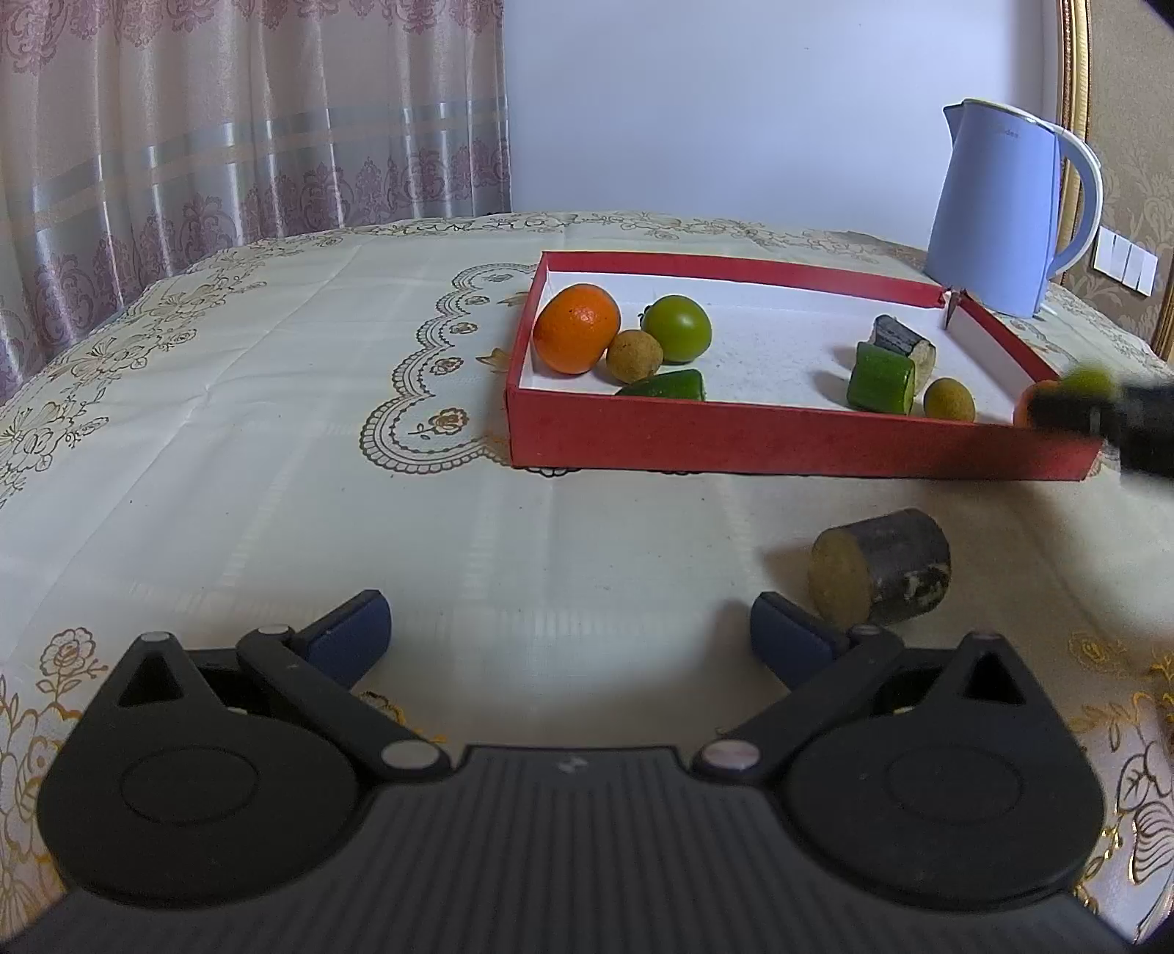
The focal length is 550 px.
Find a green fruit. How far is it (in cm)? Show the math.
Position in the image: (678, 329)
Edges: (659, 299), (697, 358)
Span in pixels = sqrt((697 - 659)**2 + (358 - 299)**2) = 70 px
True span ~ 3.6 cm
Distance = focal length * true span / span in pixels = 550 * 3.6 / 70 = 28.3 cm
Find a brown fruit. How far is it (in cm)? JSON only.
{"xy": [634, 357], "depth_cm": 24.8}
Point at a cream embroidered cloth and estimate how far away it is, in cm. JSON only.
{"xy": [257, 439], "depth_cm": 22.9}
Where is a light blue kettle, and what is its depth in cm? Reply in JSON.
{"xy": [1001, 217], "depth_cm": 39.8}
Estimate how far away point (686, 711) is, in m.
0.130
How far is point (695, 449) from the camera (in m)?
0.202
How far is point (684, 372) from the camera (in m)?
0.207
